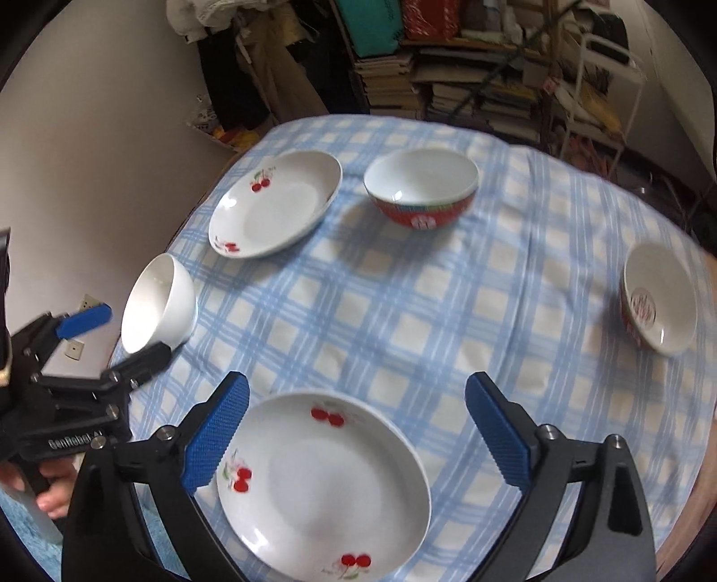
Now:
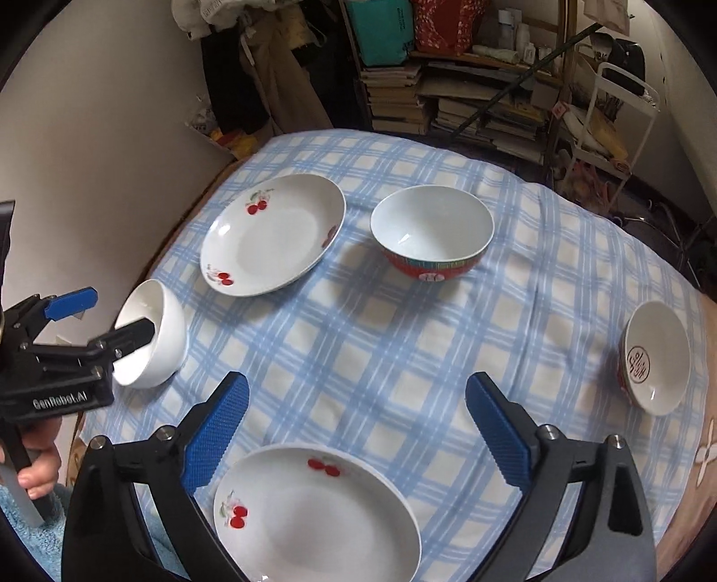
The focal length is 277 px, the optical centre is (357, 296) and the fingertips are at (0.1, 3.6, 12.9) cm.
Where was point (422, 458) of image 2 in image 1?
[427, 403]
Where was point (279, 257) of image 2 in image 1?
[282, 223]
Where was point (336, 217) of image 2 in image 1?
[334, 184]
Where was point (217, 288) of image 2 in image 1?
[225, 254]
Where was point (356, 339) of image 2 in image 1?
[356, 287]
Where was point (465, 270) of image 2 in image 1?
[456, 216]
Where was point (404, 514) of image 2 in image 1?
[413, 467]
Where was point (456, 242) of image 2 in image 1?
[445, 191]
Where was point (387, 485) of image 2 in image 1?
[394, 433]
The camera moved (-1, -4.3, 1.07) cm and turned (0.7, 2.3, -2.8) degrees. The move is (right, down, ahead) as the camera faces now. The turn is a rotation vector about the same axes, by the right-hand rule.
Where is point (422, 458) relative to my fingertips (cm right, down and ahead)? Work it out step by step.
In image 1: (427, 403)
Lens distortion: too large to triangulate
Depth by eye ≈ 19.7 cm
Right of the camera ≈ 5.4 cm
Down from the camera ≈ 13.4 cm
From the fingertips = (right, down, depth) - fingertips = (5.4, 13.4, 19.7) - (0.1, 3.6, 12.9) = (5.3, 9.8, 6.8) cm
Would the fingertips close on that exact spot? no
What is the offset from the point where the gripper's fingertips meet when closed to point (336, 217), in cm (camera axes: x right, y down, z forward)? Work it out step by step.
In image 1: (334, 184)
Lens distortion: too large to triangulate
Depth by eye ≈ 29.6 cm
Right of the camera ≈ -2.3 cm
Down from the camera ≈ -8.7 cm
From the fingertips = (right, down, depth) - fingertips = (-2.3, -8.7, 29.6) - (0.1, 3.6, 12.9) = (-2.4, -12.3, 16.7) cm
Would the fingertips close on that exact spot? no
